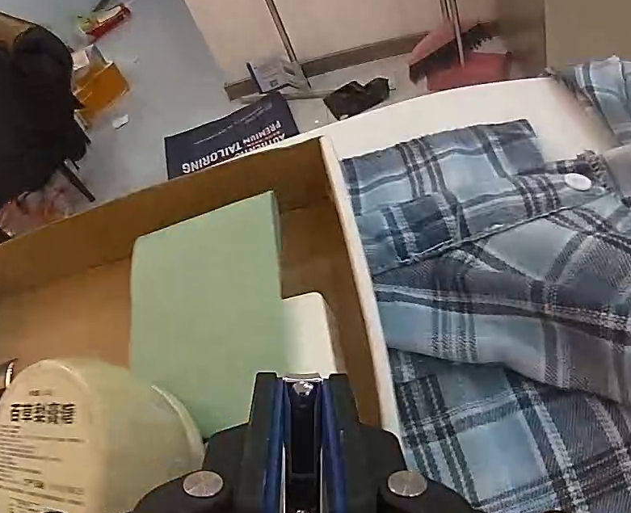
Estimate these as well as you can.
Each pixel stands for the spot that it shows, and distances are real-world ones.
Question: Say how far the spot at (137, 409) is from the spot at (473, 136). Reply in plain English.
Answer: Around 0.7 feet.

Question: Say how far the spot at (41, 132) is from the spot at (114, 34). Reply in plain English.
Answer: Around 5.6 feet.

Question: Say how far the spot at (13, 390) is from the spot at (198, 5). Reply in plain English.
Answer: Around 5.0 feet.

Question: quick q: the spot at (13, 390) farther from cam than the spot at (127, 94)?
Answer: No

